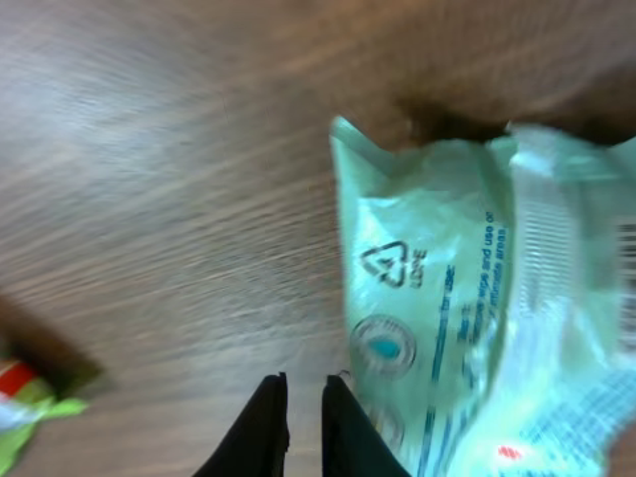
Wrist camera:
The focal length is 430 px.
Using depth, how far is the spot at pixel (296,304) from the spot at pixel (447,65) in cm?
About 7.6 centimeters.
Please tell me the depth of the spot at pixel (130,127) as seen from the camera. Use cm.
It's roughly 11.2 centimeters from the lens.
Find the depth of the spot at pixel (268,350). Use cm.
Estimated at 14.1 centimeters.
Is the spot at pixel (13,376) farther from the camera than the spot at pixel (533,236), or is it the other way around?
The spot at pixel (13,376) lies farther out.
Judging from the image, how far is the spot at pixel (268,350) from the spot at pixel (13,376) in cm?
My estimate is 9.3 centimeters.
